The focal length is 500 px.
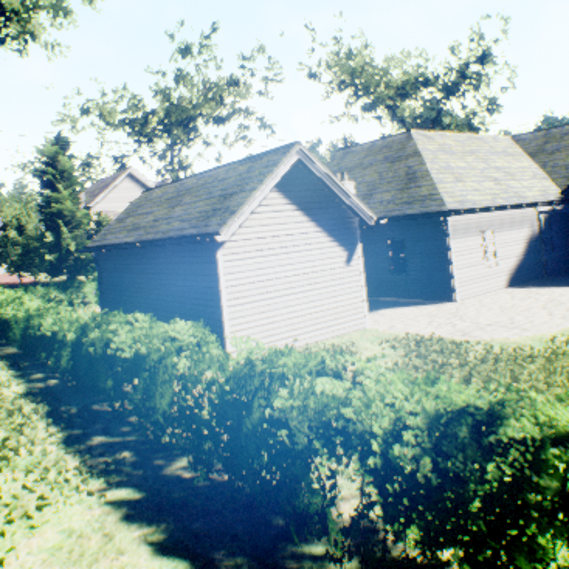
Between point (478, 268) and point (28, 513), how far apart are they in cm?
1770

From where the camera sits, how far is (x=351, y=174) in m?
25.8

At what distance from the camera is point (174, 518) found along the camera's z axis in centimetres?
626

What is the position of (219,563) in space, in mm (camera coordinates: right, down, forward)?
(-660, 2735, 5409)

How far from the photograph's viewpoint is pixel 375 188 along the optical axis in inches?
905

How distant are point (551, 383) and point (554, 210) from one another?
15415mm

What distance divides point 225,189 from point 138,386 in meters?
7.34

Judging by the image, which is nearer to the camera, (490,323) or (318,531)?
(318,531)

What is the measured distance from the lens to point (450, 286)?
1897cm

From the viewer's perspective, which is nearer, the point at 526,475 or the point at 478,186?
the point at 526,475

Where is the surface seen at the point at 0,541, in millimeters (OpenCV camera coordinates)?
(-3118, 2764, 5832)

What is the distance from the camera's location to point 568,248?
2472cm

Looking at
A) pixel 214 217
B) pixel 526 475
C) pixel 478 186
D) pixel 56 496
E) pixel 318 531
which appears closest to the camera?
pixel 526 475

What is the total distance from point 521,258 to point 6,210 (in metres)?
28.3

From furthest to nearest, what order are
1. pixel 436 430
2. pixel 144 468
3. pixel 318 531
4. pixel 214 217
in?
pixel 214 217 > pixel 144 468 > pixel 318 531 > pixel 436 430

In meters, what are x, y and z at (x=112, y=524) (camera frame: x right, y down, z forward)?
(-2.00, 2.71, 6.14)

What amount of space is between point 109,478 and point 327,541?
10.6ft

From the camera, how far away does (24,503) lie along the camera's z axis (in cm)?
660

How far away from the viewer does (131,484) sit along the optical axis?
7127 millimetres

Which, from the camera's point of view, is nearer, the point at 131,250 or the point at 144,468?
the point at 144,468

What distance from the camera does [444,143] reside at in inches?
998

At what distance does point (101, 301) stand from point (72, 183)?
2942 centimetres

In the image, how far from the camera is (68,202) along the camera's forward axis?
144ft
